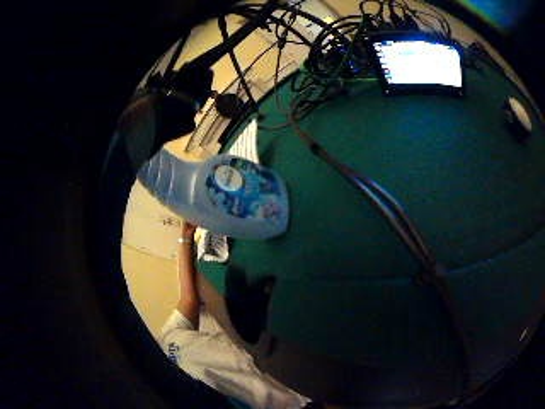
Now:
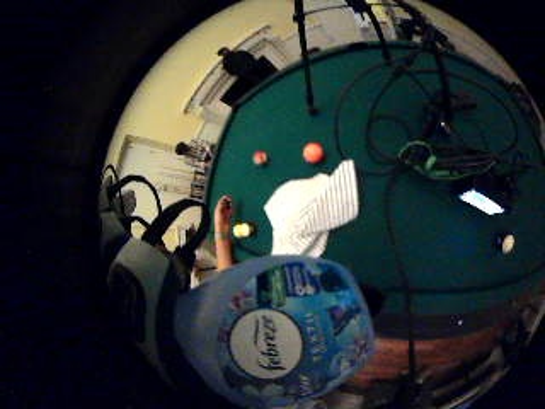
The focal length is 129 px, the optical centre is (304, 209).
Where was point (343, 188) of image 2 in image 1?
[243, 146]
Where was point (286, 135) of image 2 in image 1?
hidden
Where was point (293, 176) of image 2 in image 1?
hidden
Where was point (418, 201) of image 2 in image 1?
[331, 121]
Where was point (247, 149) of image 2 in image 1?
hidden
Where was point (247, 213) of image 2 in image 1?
hidden
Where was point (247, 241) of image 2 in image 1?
hidden
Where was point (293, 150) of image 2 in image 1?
hidden
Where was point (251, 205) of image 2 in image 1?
hidden
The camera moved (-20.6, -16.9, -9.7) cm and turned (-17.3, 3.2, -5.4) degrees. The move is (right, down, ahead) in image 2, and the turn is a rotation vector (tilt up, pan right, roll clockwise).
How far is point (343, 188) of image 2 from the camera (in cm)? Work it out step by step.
In image 1: (243, 146)
Lens distortion: too large to triangulate
Depth by eye ≈ 27.3 cm
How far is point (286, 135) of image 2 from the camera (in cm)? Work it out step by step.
In image 1: hidden, so can't triangulate
Depth by eye ≈ 48.1 cm
